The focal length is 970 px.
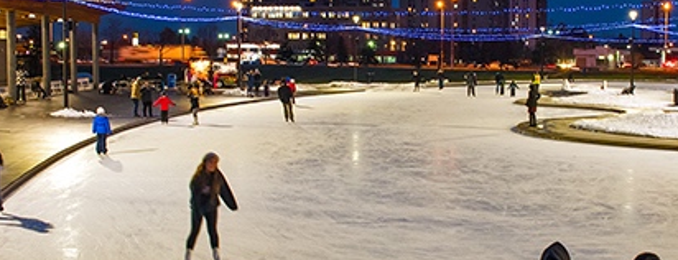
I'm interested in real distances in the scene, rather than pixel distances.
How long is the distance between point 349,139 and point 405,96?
2716 centimetres

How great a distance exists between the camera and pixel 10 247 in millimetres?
12466

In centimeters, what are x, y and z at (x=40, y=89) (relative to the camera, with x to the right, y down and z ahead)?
(-1398, -188, 4660)

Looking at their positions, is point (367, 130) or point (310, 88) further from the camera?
point (310, 88)

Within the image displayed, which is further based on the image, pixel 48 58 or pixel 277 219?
pixel 48 58

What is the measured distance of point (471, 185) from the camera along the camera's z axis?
59.1ft

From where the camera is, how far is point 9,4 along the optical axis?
1639 inches

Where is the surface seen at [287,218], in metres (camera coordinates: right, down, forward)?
(-0.76, 1.31, 14.47)

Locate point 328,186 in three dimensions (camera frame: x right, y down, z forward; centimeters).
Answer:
(-19, 103, 1766)

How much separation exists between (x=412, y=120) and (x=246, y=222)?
68.7 ft

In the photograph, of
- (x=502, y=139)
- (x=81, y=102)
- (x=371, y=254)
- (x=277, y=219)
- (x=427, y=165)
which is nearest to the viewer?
(x=371, y=254)

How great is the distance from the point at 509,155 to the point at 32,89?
3369 centimetres

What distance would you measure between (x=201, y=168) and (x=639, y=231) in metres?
6.17

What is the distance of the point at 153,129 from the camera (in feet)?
101

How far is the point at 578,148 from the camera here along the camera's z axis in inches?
959

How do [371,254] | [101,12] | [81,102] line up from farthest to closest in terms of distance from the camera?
[101,12] → [81,102] → [371,254]

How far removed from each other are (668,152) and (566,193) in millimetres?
8294

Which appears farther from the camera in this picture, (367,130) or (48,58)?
(48,58)

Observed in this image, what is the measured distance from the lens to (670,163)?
21319mm

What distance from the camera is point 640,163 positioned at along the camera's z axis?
21217 millimetres

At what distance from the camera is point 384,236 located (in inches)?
517

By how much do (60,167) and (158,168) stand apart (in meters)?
2.12

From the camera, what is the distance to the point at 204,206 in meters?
11.3
